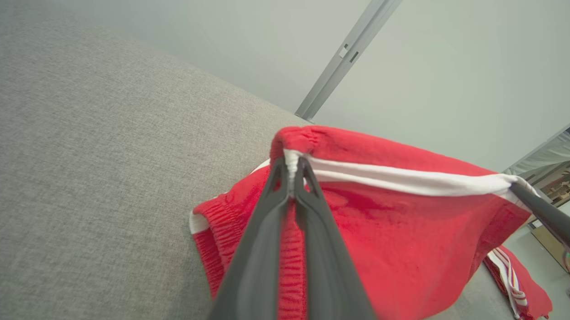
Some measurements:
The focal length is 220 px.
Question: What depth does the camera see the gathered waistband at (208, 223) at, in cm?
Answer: 16.2 cm

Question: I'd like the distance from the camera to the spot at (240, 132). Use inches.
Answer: 10.6 in

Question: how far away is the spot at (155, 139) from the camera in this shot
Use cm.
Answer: 19.7 cm

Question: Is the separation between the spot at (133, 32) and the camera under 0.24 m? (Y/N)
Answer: N

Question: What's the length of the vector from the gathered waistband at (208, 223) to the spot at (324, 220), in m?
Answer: 0.117 m

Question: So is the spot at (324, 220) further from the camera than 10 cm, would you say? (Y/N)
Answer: N

